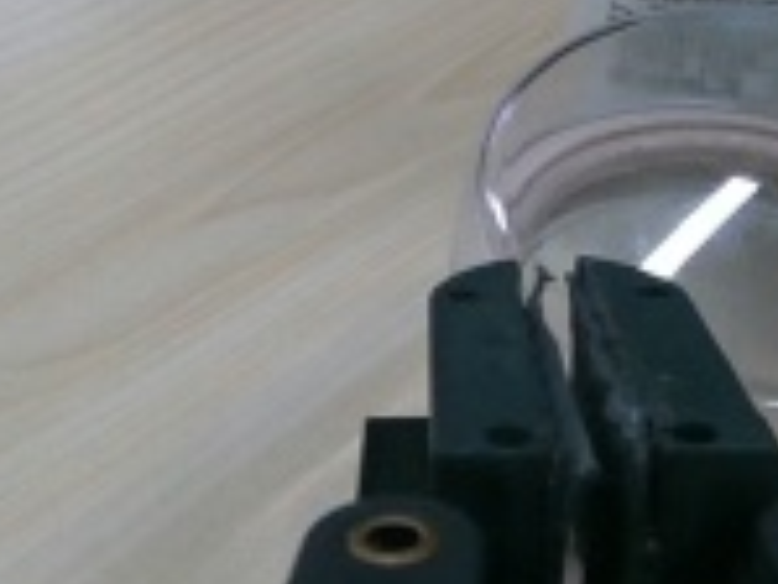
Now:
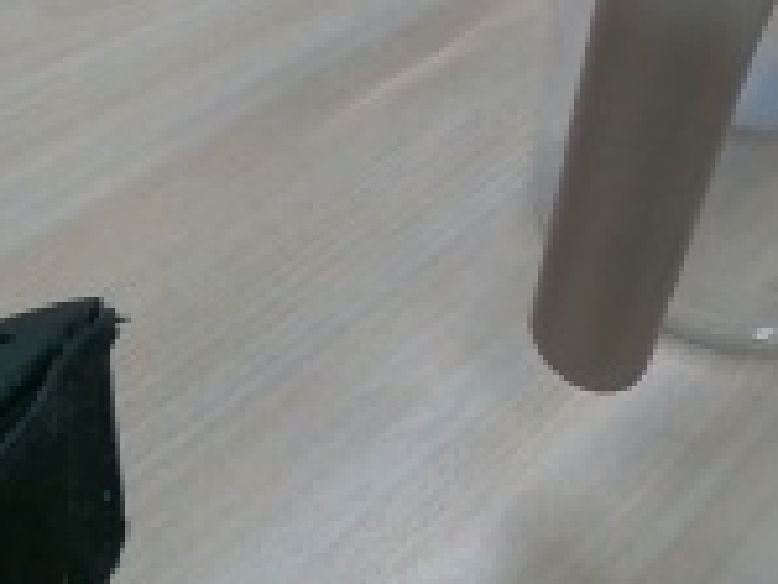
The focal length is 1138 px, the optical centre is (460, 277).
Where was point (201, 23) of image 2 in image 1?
[112, 418]
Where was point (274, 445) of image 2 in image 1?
out of view
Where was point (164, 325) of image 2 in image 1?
out of view
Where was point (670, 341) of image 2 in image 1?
out of view
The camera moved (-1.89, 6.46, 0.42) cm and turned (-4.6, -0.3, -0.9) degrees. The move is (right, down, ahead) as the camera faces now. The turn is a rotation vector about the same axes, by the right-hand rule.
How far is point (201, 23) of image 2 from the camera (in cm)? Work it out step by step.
In image 1: (112, 418)
Lens distortion: small
With the camera's turn undone = (112, 418) rotated by (4.6, 0.3, 0.9) degrees = (119, 320)
Parallax in y = 320 - 23 = 297 px
Pixels from centre = 320 - 277 = 43 px
Depth = (focal length * move down - pixels from centre * move ahead) / parallax = (1138 * 6.46 - 43 * 0.42) / 297 = (7351.48 - 18.06) / 297 = 7333.42 / 297 = 24.7 cm
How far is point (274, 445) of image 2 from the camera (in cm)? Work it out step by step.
In image 1: out of view, so can't triangulate
Depth: about 17.3 cm
